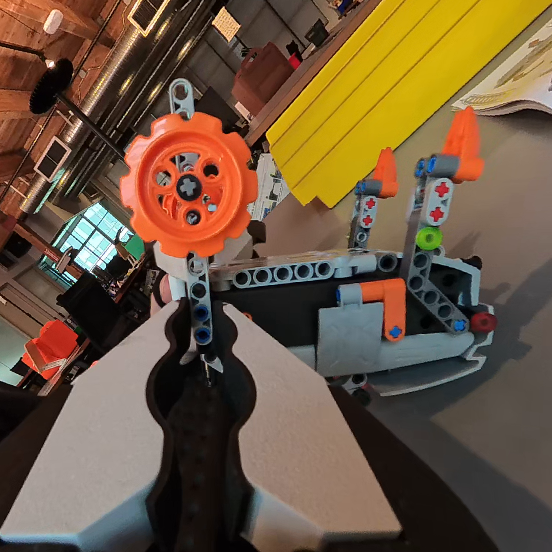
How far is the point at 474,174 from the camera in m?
0.155

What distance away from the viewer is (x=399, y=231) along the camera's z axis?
1.115 feet

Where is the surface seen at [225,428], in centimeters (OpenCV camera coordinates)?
(-3.6, 10.7, 26.2)

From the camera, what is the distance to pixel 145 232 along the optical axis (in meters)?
0.116

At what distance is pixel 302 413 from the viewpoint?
0.280ft

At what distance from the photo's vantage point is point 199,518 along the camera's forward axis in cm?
20.2

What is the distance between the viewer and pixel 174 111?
12.7 centimetres

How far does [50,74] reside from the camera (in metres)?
2.546

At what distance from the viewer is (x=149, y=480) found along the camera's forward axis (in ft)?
0.211

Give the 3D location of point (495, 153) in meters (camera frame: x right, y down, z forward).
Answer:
(0.143, -0.077, 0.322)

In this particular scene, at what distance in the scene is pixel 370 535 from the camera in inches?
2.41
